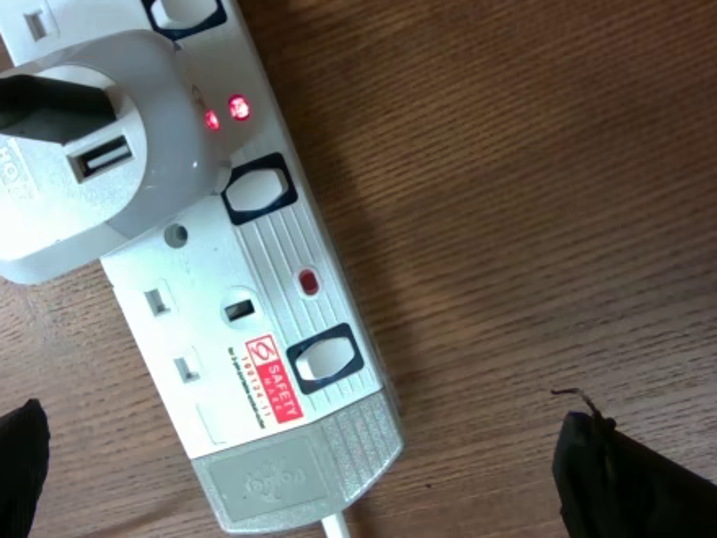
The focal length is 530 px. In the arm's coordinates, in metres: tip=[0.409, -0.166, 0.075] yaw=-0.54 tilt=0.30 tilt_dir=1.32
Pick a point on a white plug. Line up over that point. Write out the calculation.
White plug: at (54, 163)
Going straight down, the gripper lands at: (322, 330)
Error right in the image ≈ -0.060 m
Error up in the image ≈ 0.048 m
Image right, in the arm's axes = (cos(yaw), sin(yaw)) = (cos(-0.54), sin(-0.54)) = (0.858, -0.514)
Image up, in the arm's axes = (-sin(yaw), cos(yaw)) = (0.514, 0.858)
Move = error right × image right + error up × image up = -0.060 × (0.858, -0.514) + 0.048 × (0.514, 0.858) = (-0.027, 0.072) m
Goal = tip + move = (0.409, -0.166) + (-0.027, 0.072) = (0.382, -0.094) m
Length of the move = √((-0.027)² + 0.072²) = 0.077 m
Lined up already (within 0.02 m)? 0.077 ≥ 0.02, so no
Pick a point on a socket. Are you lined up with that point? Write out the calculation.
Socket: at (274, 343)
Going straight down, the gripper lands at: (322, 330)
Error right in the image ≈ -0.014 m
Error up in the image ≈ -0.004 m
Image right, in the arm's axes = (cos(yaw), sin(yaw)) = (cos(-0.54), sin(-0.54)) = (0.858, -0.514)
Image up, in the arm's axes = (-sin(yaw), cos(yaw)) = (0.514, 0.858)
Move = error right × image right + error up × image up = -0.014 × (0.858, -0.514) + (-0.004) × (0.514, 0.858) = (-0.014, 0.004) m
Goal = tip + move = (0.409, -0.166) + (-0.014, 0.004) = (0.395, -0.162) m
Length of the move = √((-0.014)² + 0.004²) = 0.015 m
Lined up (within 0.02 m)? 0.015 < 0.02, so yes
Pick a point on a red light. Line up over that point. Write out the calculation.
Red light: at (235, 110)
Going straight down, the gripper lands at: (322, 330)
Error right in the image ≈ -0.026 m
Error up in the image ≈ 0.064 m
Image right, in the arm's axes = (cos(yaw), sin(yaw)) = (cos(-0.54), sin(-0.54)) = (0.858, -0.514)
Image up, in the arm's axes = (-sin(yaw), cos(yaw)) = (0.514, 0.858)
Move = error right × image right + error up × image up = -0.026 × (0.858, -0.514) + 0.064 × (0.514, 0.858) = (0.011, 0.068) m
Goal = tip + move = (0.409, -0.166) + (0.011, 0.068) = (0.420, -0.098) m
Length of the move = √(0.011² + 0.068²) = 0.069 m
Lined up already (within 0.02 m)? 0.069 ≥ 0.02, so no
